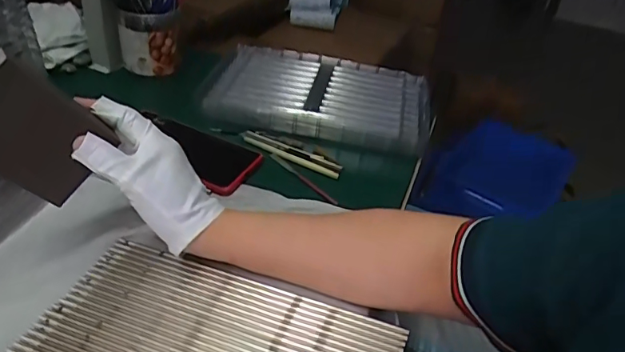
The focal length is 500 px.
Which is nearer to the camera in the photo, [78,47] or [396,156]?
[396,156]

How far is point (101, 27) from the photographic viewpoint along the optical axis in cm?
60.9

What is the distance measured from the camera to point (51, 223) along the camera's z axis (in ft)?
1.465

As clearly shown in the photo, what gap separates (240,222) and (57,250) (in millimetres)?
165

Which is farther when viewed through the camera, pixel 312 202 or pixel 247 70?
pixel 247 70

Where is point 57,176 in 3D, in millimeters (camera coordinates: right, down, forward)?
(-185, 0, 361)

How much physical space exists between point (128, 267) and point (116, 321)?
2.06 inches

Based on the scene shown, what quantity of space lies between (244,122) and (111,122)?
226 mm

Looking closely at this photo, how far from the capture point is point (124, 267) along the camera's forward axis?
0.406m

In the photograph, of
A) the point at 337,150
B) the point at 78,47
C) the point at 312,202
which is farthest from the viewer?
the point at 78,47

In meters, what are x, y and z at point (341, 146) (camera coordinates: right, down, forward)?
(0.034, -0.034, 0.584)

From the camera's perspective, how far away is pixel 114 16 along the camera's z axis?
60.1 centimetres

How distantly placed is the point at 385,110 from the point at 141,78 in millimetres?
307

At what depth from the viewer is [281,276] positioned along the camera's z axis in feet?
1.321

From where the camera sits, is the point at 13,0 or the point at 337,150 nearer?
the point at 13,0

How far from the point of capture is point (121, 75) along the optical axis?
2.062 ft

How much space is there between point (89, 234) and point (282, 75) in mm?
314

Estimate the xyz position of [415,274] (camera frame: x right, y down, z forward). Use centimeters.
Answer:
(7.9, 7.5, 38.1)

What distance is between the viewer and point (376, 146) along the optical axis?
58.9cm

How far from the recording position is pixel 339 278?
1.268ft

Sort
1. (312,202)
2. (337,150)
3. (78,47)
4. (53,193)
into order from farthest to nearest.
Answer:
(78,47) > (337,150) > (312,202) > (53,193)

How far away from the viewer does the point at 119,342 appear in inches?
13.88

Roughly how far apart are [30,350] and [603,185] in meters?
1.453
